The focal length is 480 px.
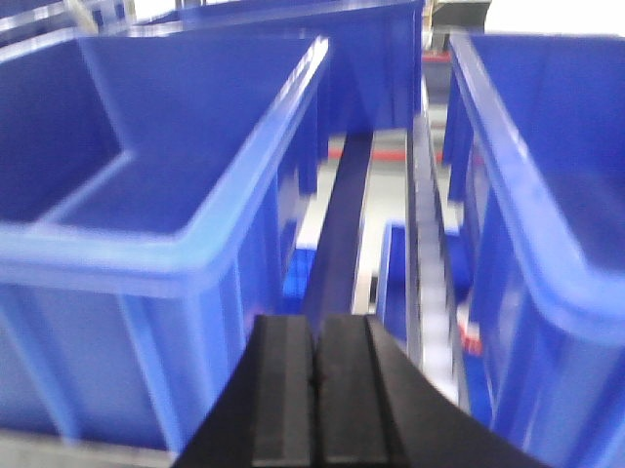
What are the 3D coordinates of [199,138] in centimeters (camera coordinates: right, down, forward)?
(-15.4, -10.9, 67.6)

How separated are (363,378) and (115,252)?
0.14 meters

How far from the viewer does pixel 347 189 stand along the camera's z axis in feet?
1.84

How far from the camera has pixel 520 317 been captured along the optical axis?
0.811 ft

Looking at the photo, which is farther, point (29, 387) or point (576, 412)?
point (29, 387)

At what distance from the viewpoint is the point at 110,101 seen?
26.53 inches

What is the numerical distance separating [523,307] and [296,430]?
19.9 centimetres

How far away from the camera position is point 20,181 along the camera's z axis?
549mm

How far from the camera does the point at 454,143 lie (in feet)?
1.75

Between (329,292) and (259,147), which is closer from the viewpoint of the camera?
(259,147)

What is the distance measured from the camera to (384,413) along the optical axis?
8.2cm

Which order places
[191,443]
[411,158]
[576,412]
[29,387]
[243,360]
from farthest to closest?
[411,158]
[29,387]
[576,412]
[243,360]
[191,443]

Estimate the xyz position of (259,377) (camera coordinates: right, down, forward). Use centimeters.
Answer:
(-1.0, 3.0, 9.2)

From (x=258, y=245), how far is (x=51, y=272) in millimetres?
143

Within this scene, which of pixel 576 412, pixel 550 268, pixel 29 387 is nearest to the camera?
pixel 550 268

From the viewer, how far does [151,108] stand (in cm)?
66.7

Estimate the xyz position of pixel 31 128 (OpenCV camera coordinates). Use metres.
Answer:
(-0.320, -0.102, 0.564)

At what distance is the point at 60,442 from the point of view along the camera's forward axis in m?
0.30

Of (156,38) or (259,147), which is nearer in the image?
(259,147)

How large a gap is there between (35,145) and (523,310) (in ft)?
1.81

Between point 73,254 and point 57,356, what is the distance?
9.1 centimetres

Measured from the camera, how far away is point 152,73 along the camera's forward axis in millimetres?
638

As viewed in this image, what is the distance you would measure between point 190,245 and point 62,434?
0.18 meters
